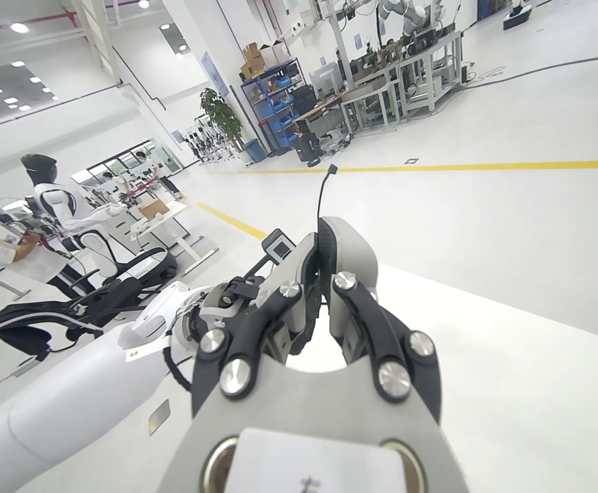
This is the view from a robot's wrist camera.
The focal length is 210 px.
what depth is the surface at (311, 113) at
A) 83 cm B) 176 cm C) 39 cm D) 374 cm
D) 374 cm
How far off is the surface at (339, 106) from whoever took this picture?
A) 815 cm B) 396 cm
B) 396 cm
Please tell me the depth of the surface at (506, 152) as seen from the camera.
A) 184 cm B) 390 cm
A) 184 cm
Measure the straight-line distance from the surface at (198, 221) to the surface at (339, 106).
A) 217 cm B) 342 cm C) 541 cm
B) 342 cm
Is the surface at (443, 144) nearer than 360 cm to the camera or not?
A) Yes B) No
A) Yes
Is it the surface at (128, 30) or the surface at (382, 139) that's farther from the camera?
A) the surface at (128, 30) B) the surface at (382, 139)
A) the surface at (128, 30)
the depth at the surface at (198, 221)?
A) 379 cm B) 951 cm C) 600 cm
A) 379 cm
How far is the surface at (506, 152) away from the surface at (128, 30)?
A) 486 cm B) 809 cm C) 1347 cm D) 2244 cm
B) 809 cm
